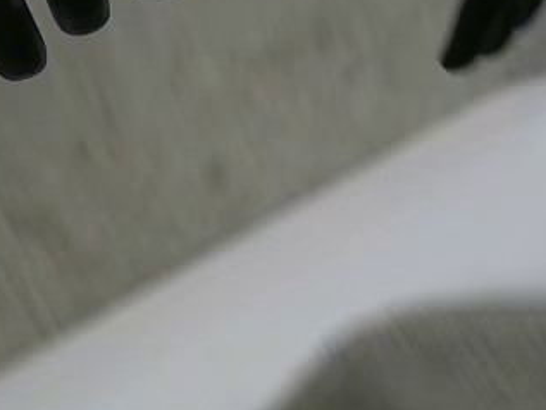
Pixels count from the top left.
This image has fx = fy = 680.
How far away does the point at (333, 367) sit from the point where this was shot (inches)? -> 14.1in
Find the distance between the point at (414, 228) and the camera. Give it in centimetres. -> 51.3cm
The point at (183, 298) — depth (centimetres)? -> 58.6cm
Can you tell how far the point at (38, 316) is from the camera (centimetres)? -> 61.8cm
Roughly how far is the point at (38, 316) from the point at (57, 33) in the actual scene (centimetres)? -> 25.8cm
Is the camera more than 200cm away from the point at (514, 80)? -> no
